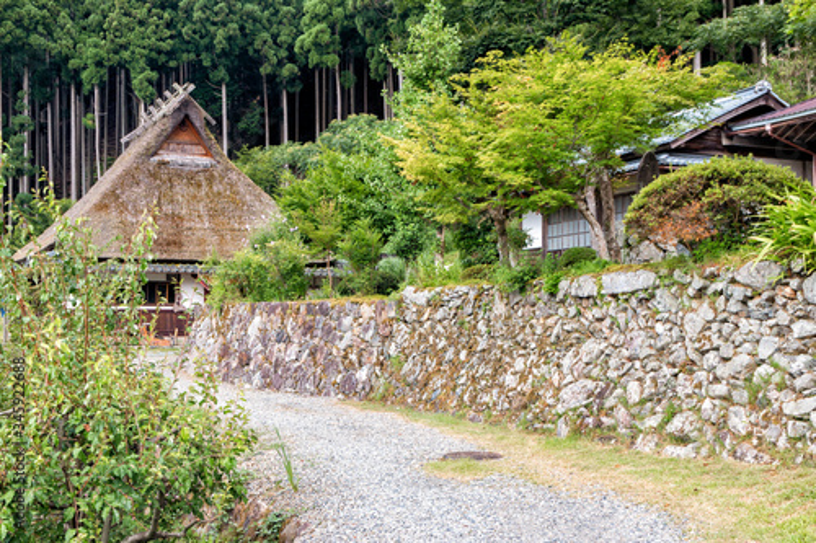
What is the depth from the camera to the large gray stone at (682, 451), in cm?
669.5
